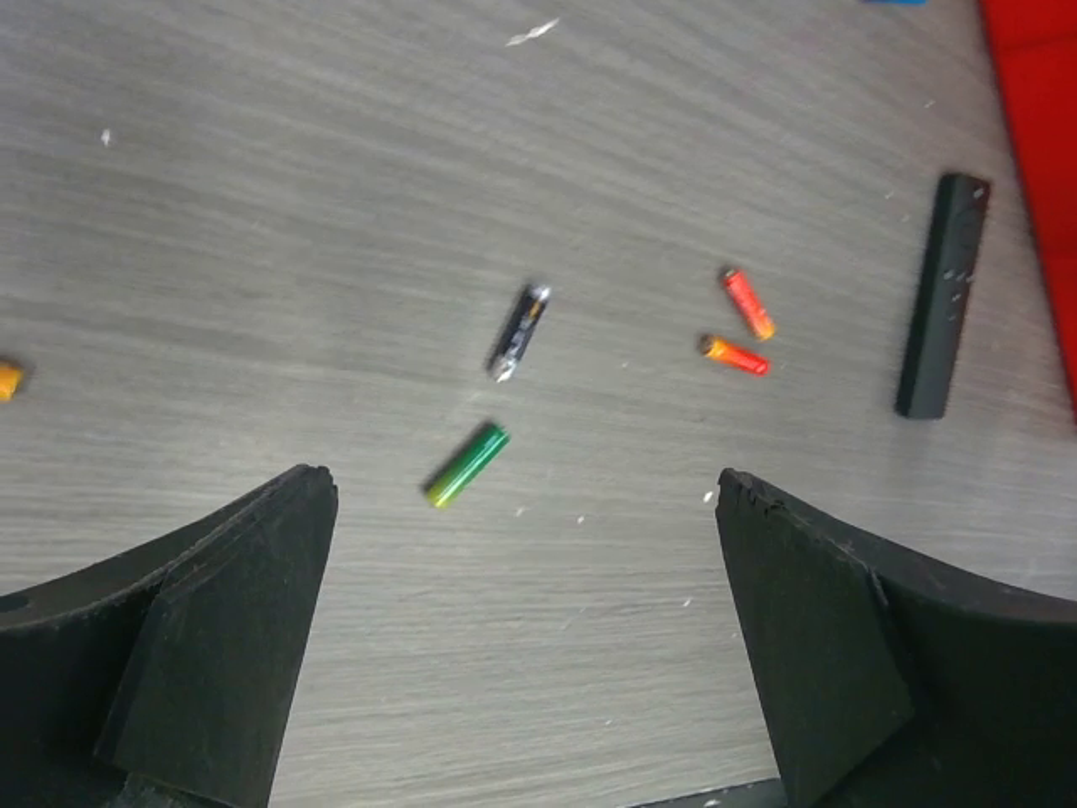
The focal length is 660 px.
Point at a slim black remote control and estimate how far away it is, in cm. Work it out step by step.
Location: (963, 194)
Endpoints: (917, 418), (967, 175)
Apparent size = √((967 − 917)² + (418 − 175)²) = 248 px
Physical size ≈ 14.8 cm
Distance from the camera = focal length × physical size / apparent size = 660 × 14.8 / 248 = 39.4 cm
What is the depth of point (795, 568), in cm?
10.8
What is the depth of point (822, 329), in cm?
37.3
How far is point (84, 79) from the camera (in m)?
0.200
